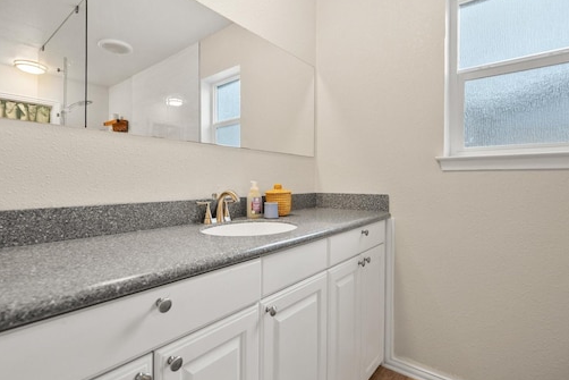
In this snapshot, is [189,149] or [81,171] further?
[189,149]

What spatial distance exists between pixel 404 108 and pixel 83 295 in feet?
5.63

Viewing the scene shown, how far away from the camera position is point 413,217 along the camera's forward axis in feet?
5.61

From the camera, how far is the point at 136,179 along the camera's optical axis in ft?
3.72

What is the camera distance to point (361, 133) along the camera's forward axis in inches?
74.4

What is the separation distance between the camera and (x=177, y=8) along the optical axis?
1269 mm

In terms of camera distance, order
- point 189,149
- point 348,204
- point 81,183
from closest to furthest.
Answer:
point 81,183, point 189,149, point 348,204

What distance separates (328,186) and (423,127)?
2.17 feet

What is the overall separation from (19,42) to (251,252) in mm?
920

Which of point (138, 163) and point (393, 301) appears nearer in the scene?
point (138, 163)

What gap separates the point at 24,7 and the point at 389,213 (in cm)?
178

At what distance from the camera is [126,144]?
3.64 ft

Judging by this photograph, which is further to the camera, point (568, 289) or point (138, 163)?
point (568, 289)

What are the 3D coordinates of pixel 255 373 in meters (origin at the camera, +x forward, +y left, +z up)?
(0.87, 0.09, -0.53)

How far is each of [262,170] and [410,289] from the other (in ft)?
3.48

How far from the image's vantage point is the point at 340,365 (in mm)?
1289

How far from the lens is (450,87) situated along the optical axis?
1.67 m

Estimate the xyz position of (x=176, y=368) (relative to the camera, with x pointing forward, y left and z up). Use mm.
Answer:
(657, 240, -393)

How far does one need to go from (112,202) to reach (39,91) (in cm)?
41

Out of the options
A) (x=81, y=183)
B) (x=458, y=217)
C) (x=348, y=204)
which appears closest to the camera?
(x=81, y=183)

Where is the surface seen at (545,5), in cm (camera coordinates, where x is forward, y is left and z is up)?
(148, -121, 86)

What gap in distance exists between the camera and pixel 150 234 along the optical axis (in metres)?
1.05

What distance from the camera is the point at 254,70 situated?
1.68 m
